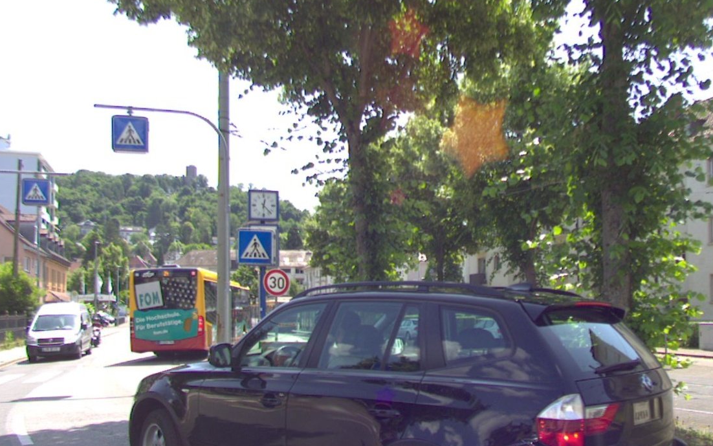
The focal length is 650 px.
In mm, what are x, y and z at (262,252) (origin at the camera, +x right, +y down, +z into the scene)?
(-2048, 645, 14269)

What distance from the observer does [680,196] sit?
733 cm

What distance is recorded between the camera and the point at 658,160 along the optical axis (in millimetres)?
7297

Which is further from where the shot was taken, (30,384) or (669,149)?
(30,384)

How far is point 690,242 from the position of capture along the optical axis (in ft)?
26.0

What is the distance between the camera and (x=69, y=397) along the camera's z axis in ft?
41.8

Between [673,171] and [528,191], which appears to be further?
[528,191]

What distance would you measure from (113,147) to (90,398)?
6000mm

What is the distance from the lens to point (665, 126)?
7.08m

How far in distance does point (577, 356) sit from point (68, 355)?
25.1 meters

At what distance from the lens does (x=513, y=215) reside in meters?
27.3

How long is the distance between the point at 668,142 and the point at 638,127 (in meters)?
0.37

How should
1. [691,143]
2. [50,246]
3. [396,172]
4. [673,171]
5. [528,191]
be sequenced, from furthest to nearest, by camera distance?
1. [50,246]
2. [528,191]
3. [396,172]
4. [691,143]
5. [673,171]

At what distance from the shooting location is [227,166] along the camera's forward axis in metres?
16.2

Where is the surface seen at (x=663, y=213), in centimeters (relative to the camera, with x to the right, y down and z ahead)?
(362, -11, 750)

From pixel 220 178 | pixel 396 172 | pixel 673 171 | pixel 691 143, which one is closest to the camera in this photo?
pixel 673 171

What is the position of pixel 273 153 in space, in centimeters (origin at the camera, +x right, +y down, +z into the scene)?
(-142, -114, 1138)

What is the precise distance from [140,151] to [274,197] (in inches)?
245

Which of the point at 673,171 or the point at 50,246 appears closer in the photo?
the point at 673,171

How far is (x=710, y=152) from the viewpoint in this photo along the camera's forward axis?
22.5ft

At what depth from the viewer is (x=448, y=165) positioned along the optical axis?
27.8m

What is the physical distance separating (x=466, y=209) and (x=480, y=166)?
2.20 m

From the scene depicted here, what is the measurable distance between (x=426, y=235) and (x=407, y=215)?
19.1 inches
